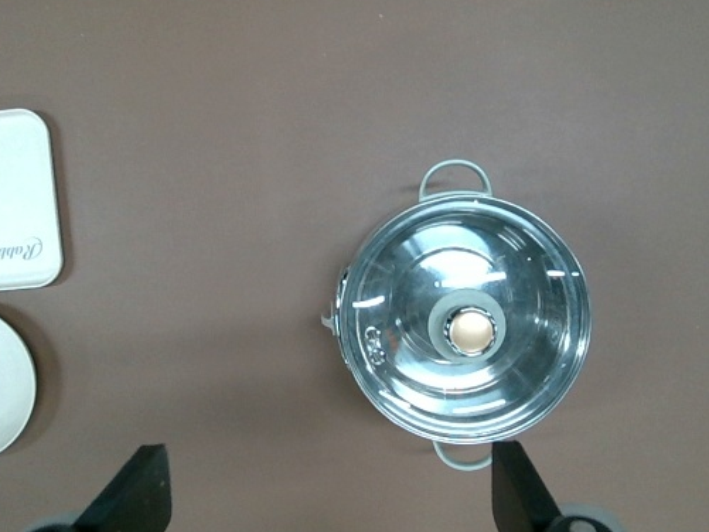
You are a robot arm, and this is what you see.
the depth at the spot at pixel (173,244) (centimetres)? -> 68.0cm.
Please report the distance between the lens and the spot at pixel (619,285). (Unit: centimetres) -> 64.2cm.
What is the distance between the camera and the spot at pixel (7,19) (centimetres)? -> 67.3cm.
